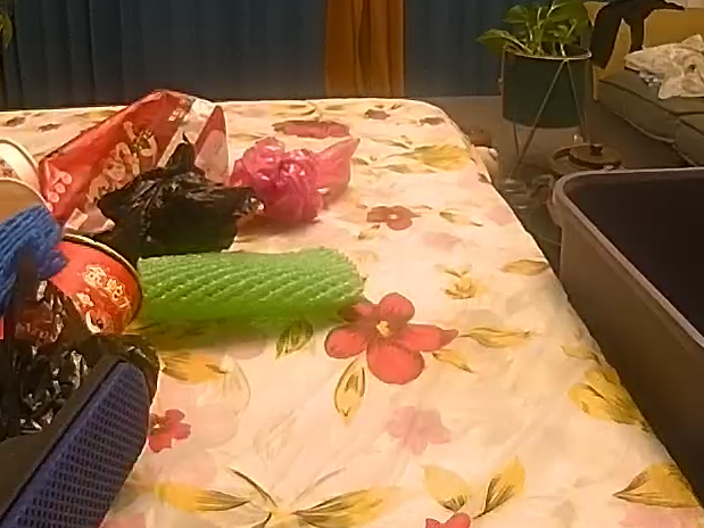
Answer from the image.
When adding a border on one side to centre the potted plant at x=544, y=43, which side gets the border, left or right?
right
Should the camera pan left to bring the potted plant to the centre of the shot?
no
